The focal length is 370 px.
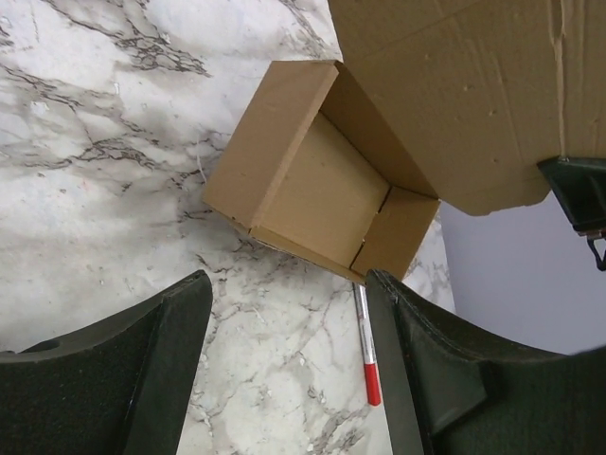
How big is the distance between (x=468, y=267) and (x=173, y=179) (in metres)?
0.645

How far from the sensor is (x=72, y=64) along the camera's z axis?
0.189 metres

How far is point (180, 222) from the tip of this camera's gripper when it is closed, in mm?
109

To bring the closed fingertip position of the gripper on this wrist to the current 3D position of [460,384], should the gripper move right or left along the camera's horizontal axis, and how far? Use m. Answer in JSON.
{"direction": "right", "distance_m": 0.033}

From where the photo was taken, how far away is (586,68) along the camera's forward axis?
6.87 inches

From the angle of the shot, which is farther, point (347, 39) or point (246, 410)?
point (246, 410)

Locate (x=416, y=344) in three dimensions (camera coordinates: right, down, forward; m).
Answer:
(0.026, 0.026, 0.086)

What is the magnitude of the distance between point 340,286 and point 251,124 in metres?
0.215

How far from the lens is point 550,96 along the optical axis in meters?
0.192

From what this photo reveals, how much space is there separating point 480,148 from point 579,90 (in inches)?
2.41

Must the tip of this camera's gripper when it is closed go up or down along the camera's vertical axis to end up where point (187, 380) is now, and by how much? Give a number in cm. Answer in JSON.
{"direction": "down", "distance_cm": 2.8}

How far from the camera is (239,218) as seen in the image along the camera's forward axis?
7.22 inches

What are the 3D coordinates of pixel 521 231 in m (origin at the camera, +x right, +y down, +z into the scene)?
(0.395, -0.001, 0.677)

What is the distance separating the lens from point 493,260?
70.1 centimetres

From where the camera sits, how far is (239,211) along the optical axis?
0.185 m

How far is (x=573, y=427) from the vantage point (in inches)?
1.63

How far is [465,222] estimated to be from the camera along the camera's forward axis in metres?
0.725

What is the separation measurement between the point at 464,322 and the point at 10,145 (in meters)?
0.194

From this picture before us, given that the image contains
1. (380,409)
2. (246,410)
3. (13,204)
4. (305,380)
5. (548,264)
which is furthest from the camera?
(548,264)

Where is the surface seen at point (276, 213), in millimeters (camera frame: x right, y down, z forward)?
(-21, -13, 255)

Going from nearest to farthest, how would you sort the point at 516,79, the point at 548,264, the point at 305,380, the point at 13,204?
the point at 13,204 < the point at 516,79 < the point at 305,380 < the point at 548,264

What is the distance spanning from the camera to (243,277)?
266 mm

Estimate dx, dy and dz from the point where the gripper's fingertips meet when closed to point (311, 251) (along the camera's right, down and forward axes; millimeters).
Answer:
(11, -4, 134)

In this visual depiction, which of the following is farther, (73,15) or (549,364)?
(73,15)

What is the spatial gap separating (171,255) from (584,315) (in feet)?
2.304

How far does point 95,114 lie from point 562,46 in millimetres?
229

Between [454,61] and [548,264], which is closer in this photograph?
[454,61]
